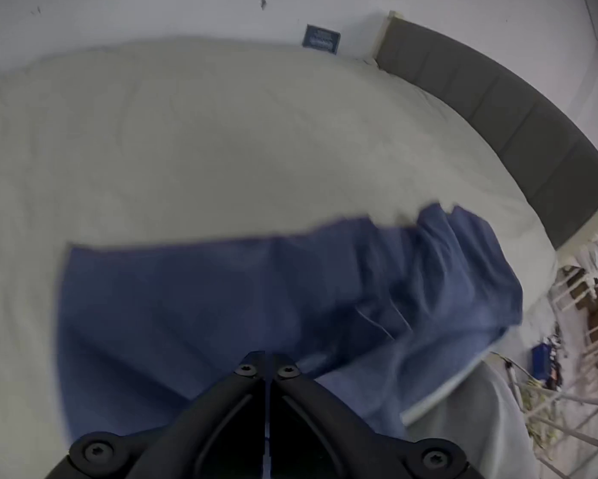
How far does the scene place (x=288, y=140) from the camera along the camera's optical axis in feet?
0.881

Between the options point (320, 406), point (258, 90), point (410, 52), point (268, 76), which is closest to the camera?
point (320, 406)

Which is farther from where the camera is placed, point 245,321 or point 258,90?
point 258,90

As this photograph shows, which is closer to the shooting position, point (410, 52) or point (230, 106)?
point (230, 106)

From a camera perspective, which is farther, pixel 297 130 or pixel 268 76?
pixel 268 76

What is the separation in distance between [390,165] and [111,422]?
0.382 metres

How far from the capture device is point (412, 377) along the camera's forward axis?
0.516ft

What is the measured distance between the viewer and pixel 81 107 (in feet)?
0.672

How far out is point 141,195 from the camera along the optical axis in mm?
165

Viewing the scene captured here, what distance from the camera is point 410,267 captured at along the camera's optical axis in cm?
21.3

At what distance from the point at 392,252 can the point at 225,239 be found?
14.5 cm

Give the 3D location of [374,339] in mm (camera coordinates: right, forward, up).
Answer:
(55, 160, -70)

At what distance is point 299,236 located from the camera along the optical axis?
19.3 centimetres

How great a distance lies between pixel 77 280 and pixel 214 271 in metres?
0.096

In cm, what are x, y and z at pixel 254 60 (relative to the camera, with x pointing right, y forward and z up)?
(-8.7, 44.2, 39.8)

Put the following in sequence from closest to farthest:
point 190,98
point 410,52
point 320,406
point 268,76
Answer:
point 320,406 → point 190,98 → point 268,76 → point 410,52

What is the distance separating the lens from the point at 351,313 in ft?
0.567

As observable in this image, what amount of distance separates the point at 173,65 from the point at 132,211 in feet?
1.218

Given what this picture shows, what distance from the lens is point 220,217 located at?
0.180 meters

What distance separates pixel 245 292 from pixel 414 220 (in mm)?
206

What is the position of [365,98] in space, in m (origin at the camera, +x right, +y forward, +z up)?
(0.144, 0.450, 0.294)

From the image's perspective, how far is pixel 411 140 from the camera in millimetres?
387

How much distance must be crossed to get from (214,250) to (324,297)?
8.4 cm
